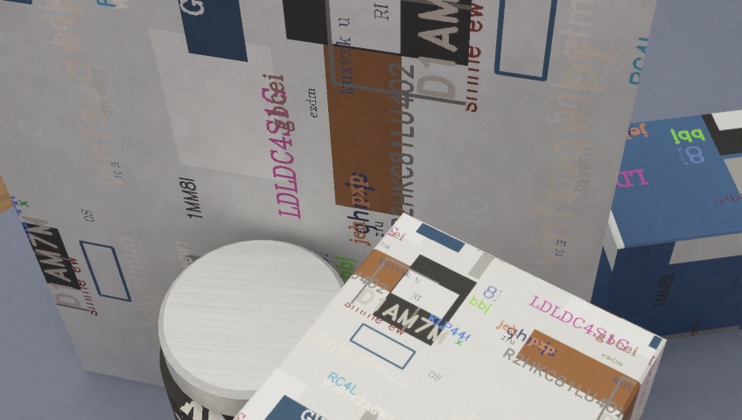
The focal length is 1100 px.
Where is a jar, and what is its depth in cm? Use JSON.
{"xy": [237, 322], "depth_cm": 34.4}
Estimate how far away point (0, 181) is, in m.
1.533
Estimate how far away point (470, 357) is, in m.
0.242
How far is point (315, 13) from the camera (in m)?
0.291
